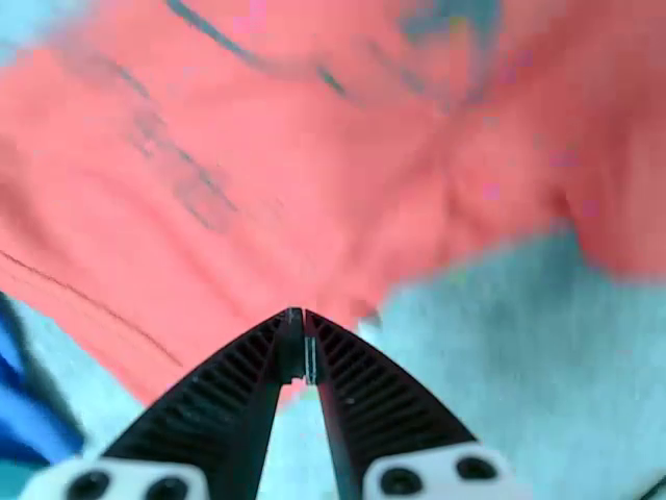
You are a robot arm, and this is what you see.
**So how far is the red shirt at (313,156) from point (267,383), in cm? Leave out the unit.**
7.8

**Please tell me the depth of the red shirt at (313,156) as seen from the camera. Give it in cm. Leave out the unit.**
15.5

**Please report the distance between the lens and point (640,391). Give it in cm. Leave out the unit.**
21.5

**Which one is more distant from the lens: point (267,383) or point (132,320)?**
point (132,320)

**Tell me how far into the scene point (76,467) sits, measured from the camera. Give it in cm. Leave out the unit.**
7.3

